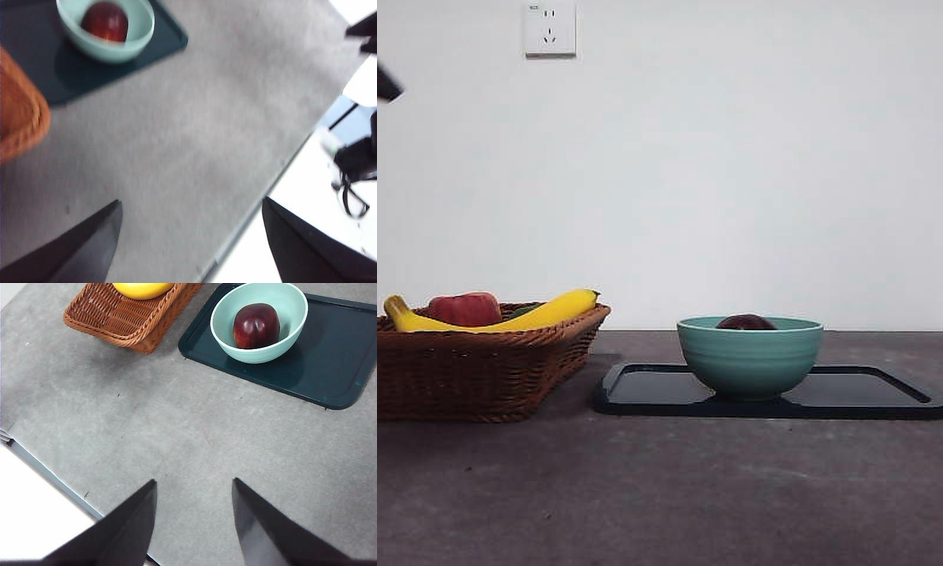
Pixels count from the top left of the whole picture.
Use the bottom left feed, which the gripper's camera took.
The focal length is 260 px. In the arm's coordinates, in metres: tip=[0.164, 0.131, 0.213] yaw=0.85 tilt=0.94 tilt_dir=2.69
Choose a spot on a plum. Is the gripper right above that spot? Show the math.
Plum: at (256, 325)
Going straight down, the gripper lands at: (254, 538)
Gap right in the image ~ 0.036 m
Gap up in the image ~ 0.235 m
Image right, in the arm's axes = (cos(yaw), sin(yaw)) = (cos(0.85), sin(0.85)) = (0.660, 0.751)
Image up, in the arm's axes = (-sin(yaw), cos(yaw)) = (-0.751, 0.660)
Move = gap right * image right + gap up * image up = 0.036 * (0.660, 0.751) + 0.235 * (-0.751, 0.660) = (-0.153, 0.182) m
New position = tip + move = (0.164, 0.131) + (-0.153, 0.182) = (0.011, 0.313) m
Distance to move = sqrt((-0.153)**2 + 0.182**2) = 0.238 m
Lined up (within 0.02 m)? 0.238 >= 0.02, so no
